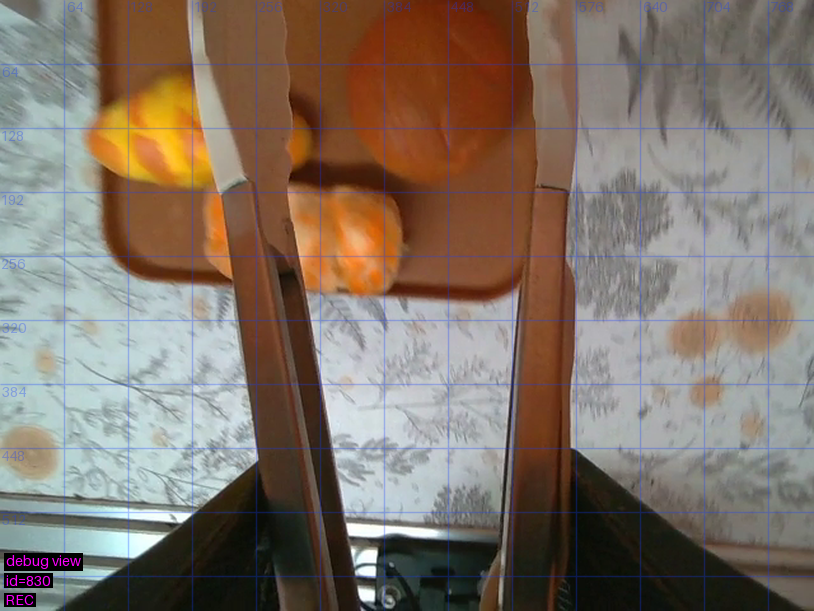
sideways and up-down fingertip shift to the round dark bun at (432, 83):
Right 0.009 metres, then up 0.062 metres
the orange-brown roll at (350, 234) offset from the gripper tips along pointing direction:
0.182 metres
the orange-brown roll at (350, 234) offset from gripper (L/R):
Left 0.034 metres
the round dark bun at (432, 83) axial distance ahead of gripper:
0.198 metres
